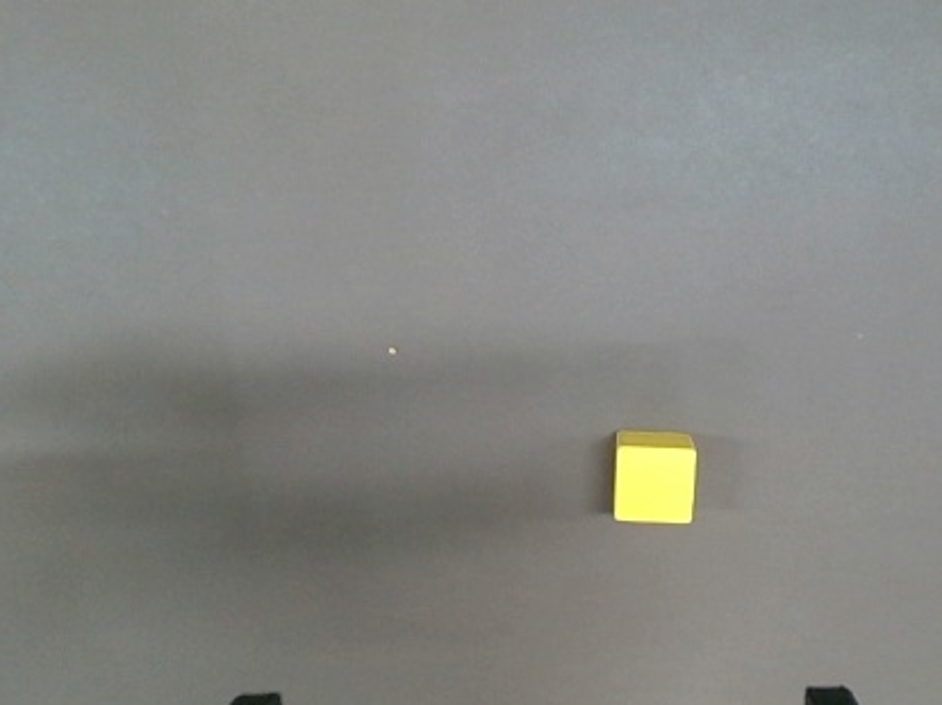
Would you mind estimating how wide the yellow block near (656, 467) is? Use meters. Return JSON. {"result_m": 0.05}
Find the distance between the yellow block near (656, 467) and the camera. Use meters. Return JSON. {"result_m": 0.55}
